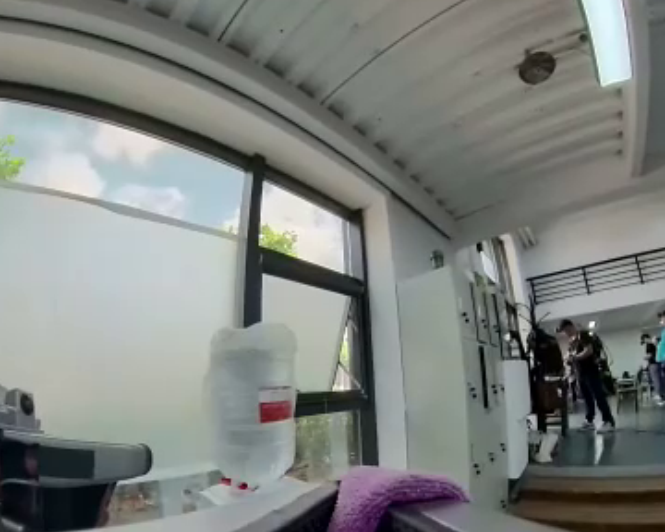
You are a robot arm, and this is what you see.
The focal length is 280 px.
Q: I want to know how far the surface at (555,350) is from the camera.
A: Depth: 91.7 in.
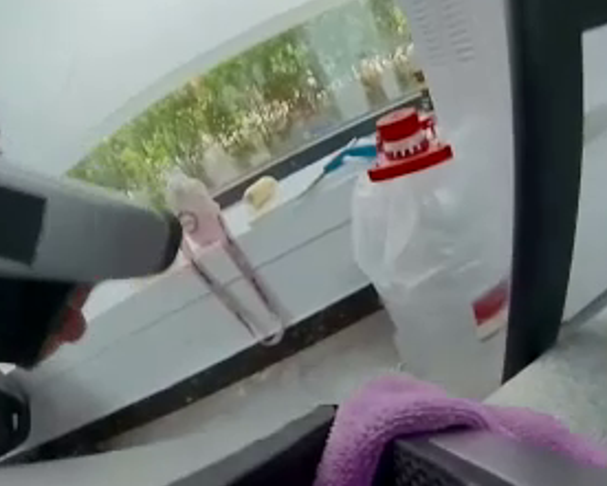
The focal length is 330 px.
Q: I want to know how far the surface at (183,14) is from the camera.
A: Depth: 33.3 in.
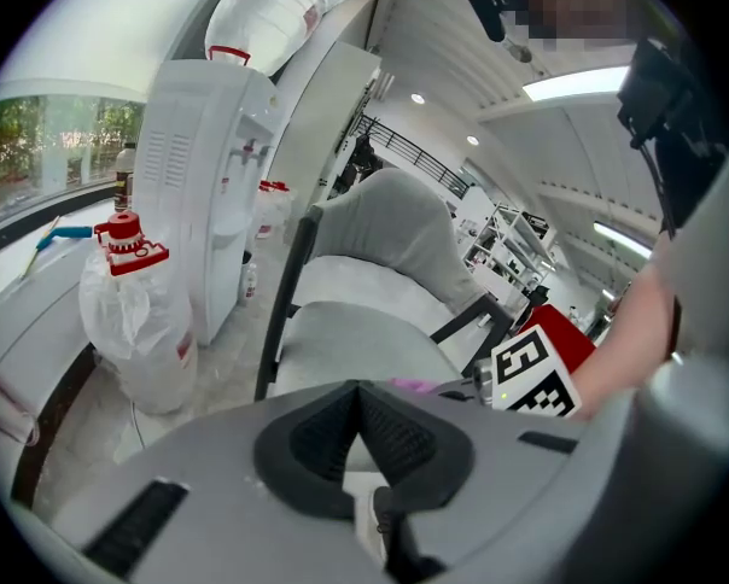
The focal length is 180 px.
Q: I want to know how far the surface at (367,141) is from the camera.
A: Depth: 99.9 in.
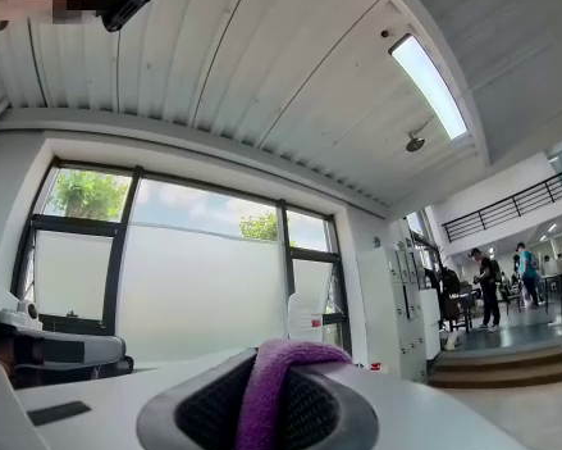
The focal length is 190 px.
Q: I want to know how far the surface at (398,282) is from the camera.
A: Depth: 82.9 in.
